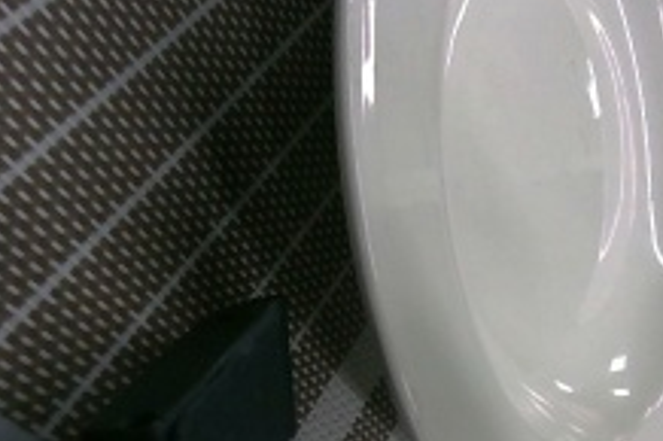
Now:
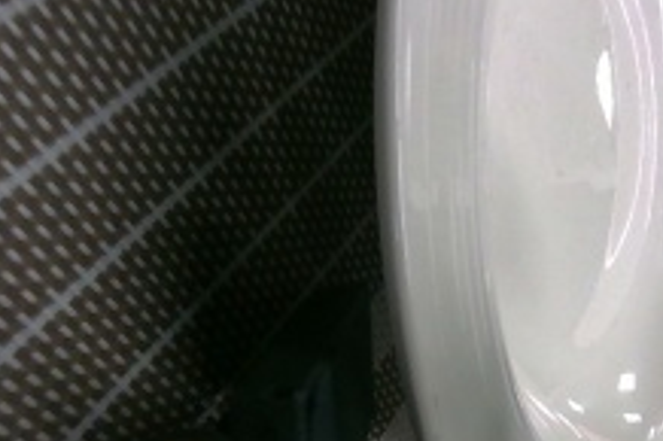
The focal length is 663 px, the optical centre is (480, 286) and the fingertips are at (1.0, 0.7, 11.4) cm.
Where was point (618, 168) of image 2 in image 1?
[604, 164]
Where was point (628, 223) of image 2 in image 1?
[616, 215]
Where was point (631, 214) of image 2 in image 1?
[618, 207]
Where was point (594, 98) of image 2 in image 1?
[582, 95]
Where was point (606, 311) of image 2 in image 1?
[595, 298]
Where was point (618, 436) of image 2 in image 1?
[610, 411]
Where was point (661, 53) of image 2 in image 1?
[628, 56]
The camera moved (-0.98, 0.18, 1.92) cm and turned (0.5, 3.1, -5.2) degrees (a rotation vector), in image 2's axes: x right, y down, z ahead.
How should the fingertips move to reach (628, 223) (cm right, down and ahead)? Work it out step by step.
Same point in image 1: (616, 215)
Lens distortion: small
Corrected for the turn = (616, 215) rotated by (-0.5, -3.1, 5.2) degrees = (584, 232)
Disparity in x = 584 - 628 = -44 px
Pixels from centre = 584 - 480 = 104 px
Depth = (focal length * move right - pixels from centre * move ahead) / disparity = (663 * (-0.98) - 104 * 1.92) / (-44) = (-649.74 - 199.68) / (-44) = -849.42 / (-44) = 19.3 cm
Right of the camera = (x - centre x) * depth / focal length = (628 - 480) * 19.3 / 663 = 4.3 cm
Down from the camera = (y - centre y) * depth / focal length = (223 - 286) * 19.3 / 663 = -1.8 cm
From the fingertips = (right, down, depth) - fingertips = (4.3, -1.8, 19.3) - (1.0, 0.7, 11.4) = (3.3, -2.5, 7.9) cm
If I closed now, would that point be between the fingertips? no
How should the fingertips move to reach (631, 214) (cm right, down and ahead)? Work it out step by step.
Same point in image 1: (618, 207)
Lens distortion: small
Corrected for the turn = (618, 207) rotated by (-0.5, -3.1, 5.2) degrees = (587, 225)
Disparity in x = 587 - 631 = -44 px
Pixels from centre = 587 - 480 = 107 px
Depth = (focal length * move right - pixels from centre * move ahead) / disparity = (663 * (-0.98) - 107 * 1.92) / (-44) = (-649.74 - 205.44) / (-44) = -855.18 / (-44) = 19.4 cm
Right of the camera = (x - centre x) * depth / focal length = (631 - 480) * 19.4 / 663 = 4.4 cm
Down from the camera = (y - centre y) * depth / focal length = (214 - 286) * 19.4 / 663 = -2.1 cm
From the fingertips = (right, down, depth) - fingertips = (4.4, -2.1, 19.4) - (1.0, 0.7, 11.4) = (3.4, -2.8, 8.0) cm
If I closed now, would that point be between the fingertips? no
